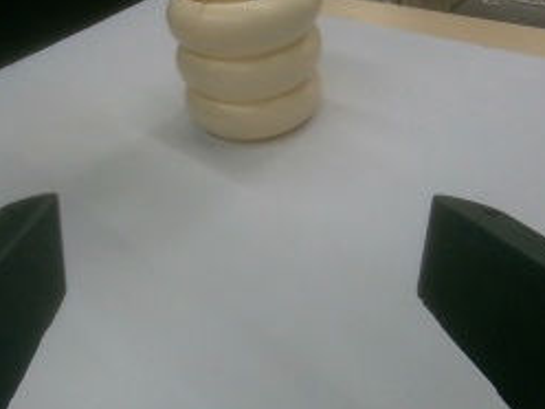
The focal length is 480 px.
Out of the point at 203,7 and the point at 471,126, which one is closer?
the point at 203,7

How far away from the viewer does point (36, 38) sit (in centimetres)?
72.4

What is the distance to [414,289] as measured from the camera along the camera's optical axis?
24.7 centimetres

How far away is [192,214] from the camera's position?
0.965 ft

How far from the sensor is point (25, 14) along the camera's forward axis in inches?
28.17

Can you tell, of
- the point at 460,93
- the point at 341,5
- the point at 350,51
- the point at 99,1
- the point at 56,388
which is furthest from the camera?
the point at 99,1

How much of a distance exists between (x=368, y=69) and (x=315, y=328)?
252mm

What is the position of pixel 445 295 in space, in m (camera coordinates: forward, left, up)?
(0.099, -0.033, -0.017)

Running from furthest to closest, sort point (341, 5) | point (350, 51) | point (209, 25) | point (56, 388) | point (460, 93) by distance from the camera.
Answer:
1. point (341, 5)
2. point (350, 51)
3. point (460, 93)
4. point (209, 25)
5. point (56, 388)

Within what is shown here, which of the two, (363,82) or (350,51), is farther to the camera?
(350,51)

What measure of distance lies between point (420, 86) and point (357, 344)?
0.752ft

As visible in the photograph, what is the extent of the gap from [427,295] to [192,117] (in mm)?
278

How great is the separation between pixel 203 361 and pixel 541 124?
0.27 m

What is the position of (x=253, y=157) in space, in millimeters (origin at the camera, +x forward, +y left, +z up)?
(332, 14, 33)

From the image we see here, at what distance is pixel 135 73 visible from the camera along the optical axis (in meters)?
0.44

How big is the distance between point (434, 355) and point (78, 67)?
0.41 m

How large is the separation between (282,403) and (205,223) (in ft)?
0.39

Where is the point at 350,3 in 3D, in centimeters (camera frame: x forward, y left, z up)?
(56.7, -8.9, 23.5)

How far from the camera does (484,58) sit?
0.41m

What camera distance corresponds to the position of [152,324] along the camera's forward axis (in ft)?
0.78

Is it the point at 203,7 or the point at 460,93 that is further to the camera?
the point at 460,93

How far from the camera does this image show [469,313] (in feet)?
0.31

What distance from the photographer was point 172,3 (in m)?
0.30
